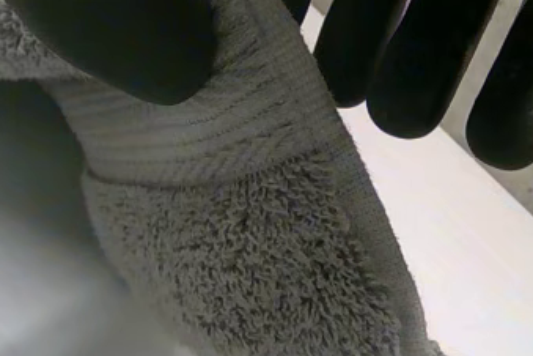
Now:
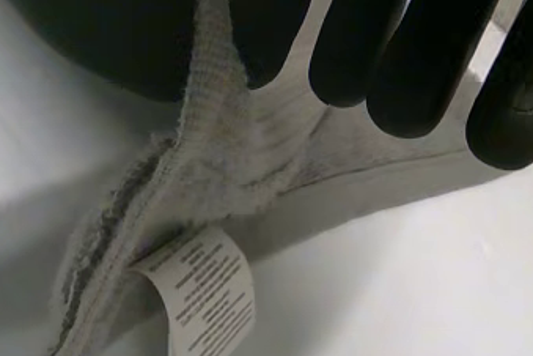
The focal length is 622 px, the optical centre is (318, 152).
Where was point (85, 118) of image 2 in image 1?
[41, 274]
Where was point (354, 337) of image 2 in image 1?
out of view
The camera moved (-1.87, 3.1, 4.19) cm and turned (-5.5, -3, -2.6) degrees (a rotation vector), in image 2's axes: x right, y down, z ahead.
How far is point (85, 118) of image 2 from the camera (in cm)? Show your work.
Same point in image 1: (41, 274)
Lens distortion: small
With the camera's turn undone = (41, 274) rotated by (5.5, 3, 2.6) degrees = (79, 200)
Parallax in y = 200 - 118 = 82 px
Pixels from centre = 200 - 152 = 48 px
Depth = (focal length * move down - pixels from centre * move ahead) / parallax = (622 * 3.1 - 48 * 4.19) / 82 = (1928.2 - 201.12) / 82 = 1727.08 / 82 = 21.1 cm
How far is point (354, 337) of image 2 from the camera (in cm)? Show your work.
Same point in image 1: out of view, so can't triangulate
Estimated depth ~ 22.6 cm
